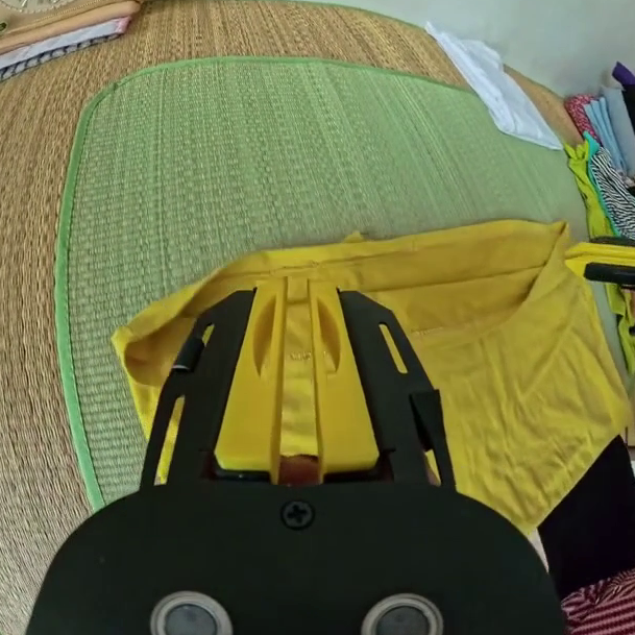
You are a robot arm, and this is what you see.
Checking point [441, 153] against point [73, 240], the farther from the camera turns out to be point [441, 153].
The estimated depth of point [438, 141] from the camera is forty-six centimetres.
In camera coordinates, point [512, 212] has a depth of forty-eight centimetres.
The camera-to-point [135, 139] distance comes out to thirty centimetres.
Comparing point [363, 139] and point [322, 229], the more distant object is point [363, 139].
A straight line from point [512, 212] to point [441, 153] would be nineteen centimetres long.
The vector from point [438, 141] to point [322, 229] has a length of thirty-three centimetres.
